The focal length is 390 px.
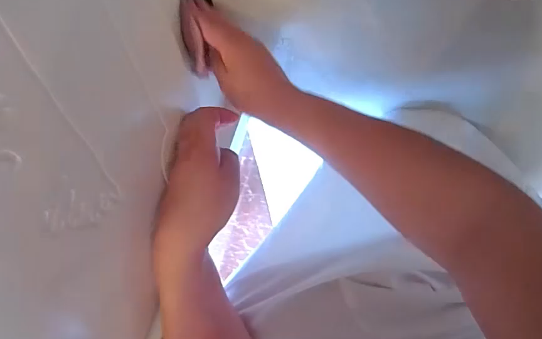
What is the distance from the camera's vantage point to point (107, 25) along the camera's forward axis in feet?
0.764

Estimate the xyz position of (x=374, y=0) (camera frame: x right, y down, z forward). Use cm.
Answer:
(11.2, -17.2, 36.5)

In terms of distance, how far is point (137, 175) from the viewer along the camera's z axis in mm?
297

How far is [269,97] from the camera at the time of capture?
34.9 cm

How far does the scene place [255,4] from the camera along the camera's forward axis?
15.40 inches

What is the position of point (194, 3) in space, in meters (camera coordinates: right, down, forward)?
(-0.075, -0.170, 0.366)

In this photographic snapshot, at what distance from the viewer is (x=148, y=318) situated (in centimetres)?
33.5

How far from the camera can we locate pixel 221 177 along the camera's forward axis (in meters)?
0.315

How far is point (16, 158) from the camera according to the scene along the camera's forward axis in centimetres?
17.4

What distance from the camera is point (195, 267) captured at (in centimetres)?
31.2

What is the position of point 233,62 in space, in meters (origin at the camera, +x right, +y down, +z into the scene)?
(-0.034, -0.100, 0.353)

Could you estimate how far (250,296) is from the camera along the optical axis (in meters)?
0.402
